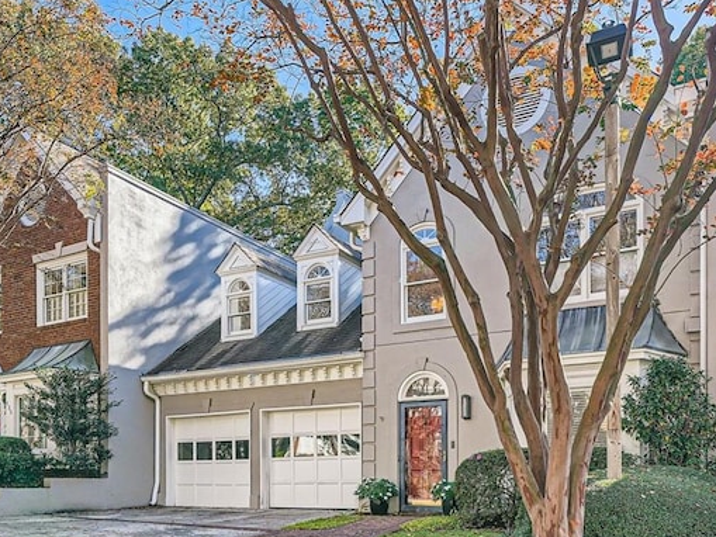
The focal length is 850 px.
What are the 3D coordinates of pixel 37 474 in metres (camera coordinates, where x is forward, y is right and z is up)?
(18.23, -6.84, -4.40)

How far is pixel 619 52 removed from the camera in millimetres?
7555

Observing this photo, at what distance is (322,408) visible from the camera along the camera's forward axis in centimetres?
1705

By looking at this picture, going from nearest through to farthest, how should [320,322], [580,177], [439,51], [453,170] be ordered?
[580,177], [439,51], [453,170], [320,322]

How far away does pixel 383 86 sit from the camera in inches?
279

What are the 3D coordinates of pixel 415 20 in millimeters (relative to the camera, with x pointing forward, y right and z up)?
(6760, 462, 1986)

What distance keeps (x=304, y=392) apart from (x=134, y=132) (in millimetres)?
6371

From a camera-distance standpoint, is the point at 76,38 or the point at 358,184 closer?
the point at 358,184

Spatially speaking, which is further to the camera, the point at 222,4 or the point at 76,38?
the point at 76,38

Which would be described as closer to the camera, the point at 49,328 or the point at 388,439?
the point at 388,439

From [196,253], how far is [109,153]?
3.19 m

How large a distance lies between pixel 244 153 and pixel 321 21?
64.1 feet

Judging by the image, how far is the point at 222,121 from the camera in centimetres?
2830

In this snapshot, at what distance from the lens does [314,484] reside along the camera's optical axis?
1709cm

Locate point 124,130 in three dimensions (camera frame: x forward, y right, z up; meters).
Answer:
(13.74, -3.76, 2.23)

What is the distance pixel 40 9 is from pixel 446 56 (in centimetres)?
688

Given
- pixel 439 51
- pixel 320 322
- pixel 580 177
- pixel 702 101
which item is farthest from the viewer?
pixel 320 322

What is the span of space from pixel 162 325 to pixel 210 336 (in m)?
1.18

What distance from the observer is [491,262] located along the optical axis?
48.1 ft

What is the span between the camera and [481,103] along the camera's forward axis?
12.0 meters

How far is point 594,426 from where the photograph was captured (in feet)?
21.3

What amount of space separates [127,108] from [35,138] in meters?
1.60

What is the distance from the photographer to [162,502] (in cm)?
1949
